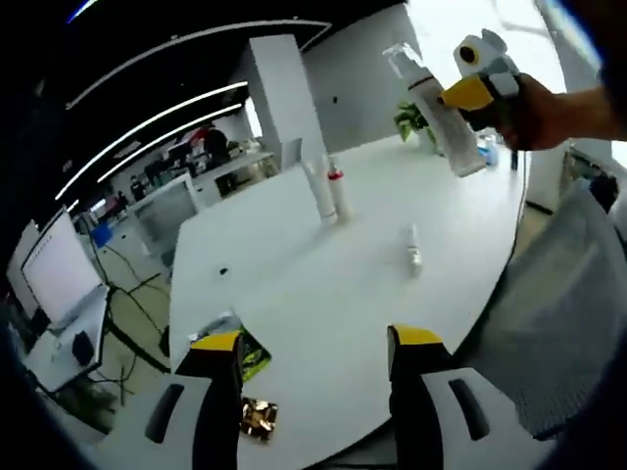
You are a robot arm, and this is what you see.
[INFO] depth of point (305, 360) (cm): 25.3
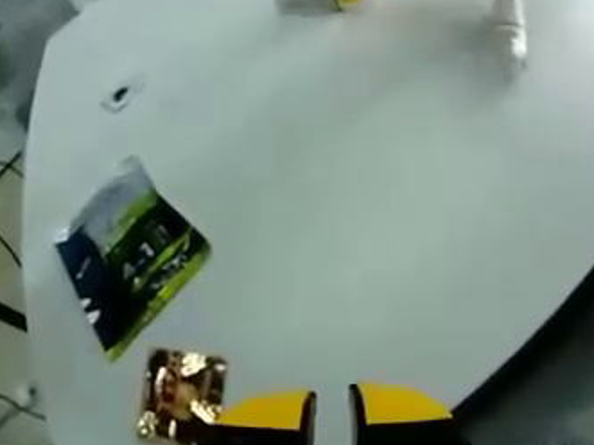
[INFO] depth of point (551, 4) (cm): 29.3
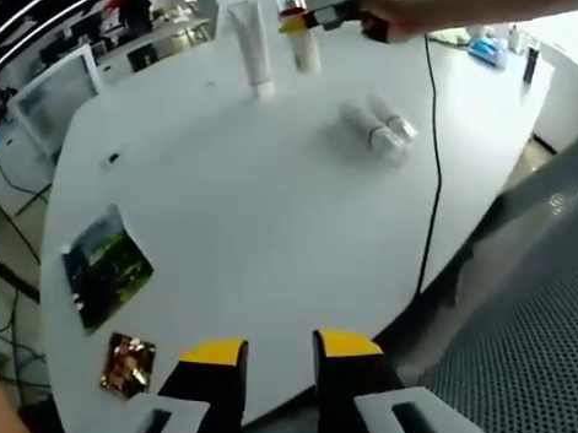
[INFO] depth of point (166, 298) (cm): 22.3
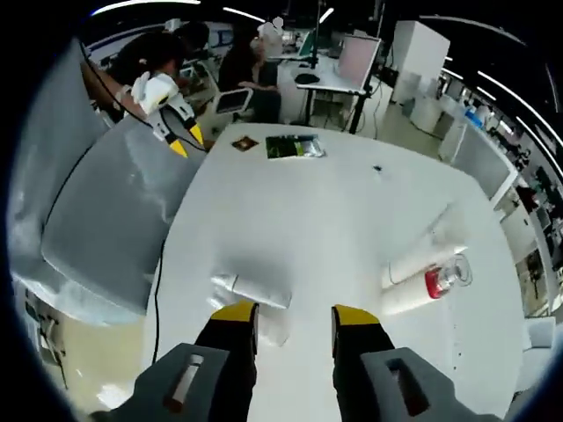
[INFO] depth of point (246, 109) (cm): 154.5
